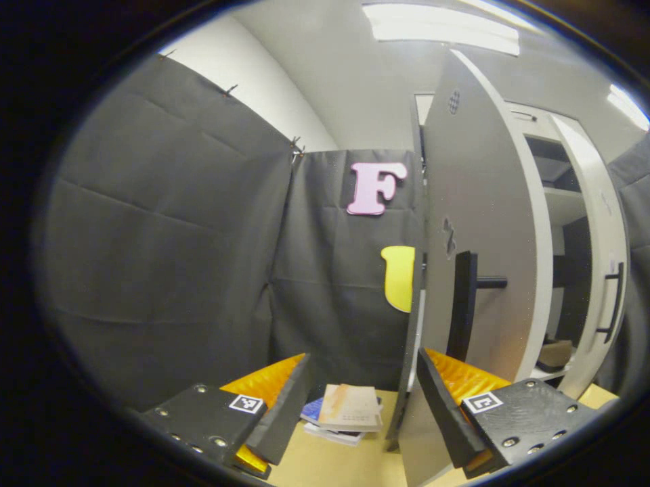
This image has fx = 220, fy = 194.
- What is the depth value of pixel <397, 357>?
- 81.3 centimetres
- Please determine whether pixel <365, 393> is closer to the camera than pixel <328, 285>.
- Yes
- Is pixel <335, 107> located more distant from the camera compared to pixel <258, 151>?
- Yes
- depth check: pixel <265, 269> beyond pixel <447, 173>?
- Yes
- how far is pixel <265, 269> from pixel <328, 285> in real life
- 32.0 centimetres
